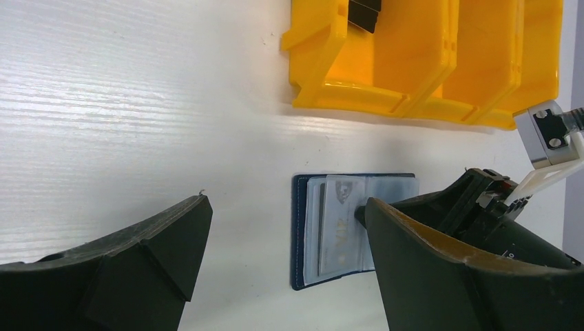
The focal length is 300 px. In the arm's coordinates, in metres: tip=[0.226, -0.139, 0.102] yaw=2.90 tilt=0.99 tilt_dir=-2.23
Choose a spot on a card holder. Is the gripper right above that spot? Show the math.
Card holder: at (331, 251)
Going straight down, the gripper lands at: (225, 187)
Gap right in the image ≈ 0.102 m
Gap up in the image ≈ -0.064 m
Image right, in the arm's axes = (cos(yaw), sin(yaw)) = (cos(2.90), sin(2.90)) = (-0.971, 0.239)
Image up, in the arm's axes = (-sin(yaw), cos(yaw)) = (-0.239, -0.971)
Move = gap right × image right + gap up × image up = 0.102 × (-0.971, 0.239) + (-0.064) × (-0.239, -0.971) = (-0.084, 0.087) m
Target = tip + move = (0.226, -0.139) + (-0.084, 0.087) = (0.142, -0.052) m
Distance to move = √((-0.084)² + 0.087²) = 0.121 m
Lined up (within 0.02 m)? 0.121 ≥ 0.02, so no
